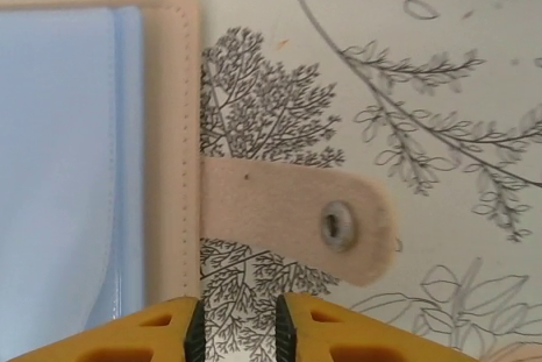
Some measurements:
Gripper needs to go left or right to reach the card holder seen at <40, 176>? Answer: Left.
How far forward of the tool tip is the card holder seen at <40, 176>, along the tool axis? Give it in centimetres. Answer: Approx. 3.7 centimetres.
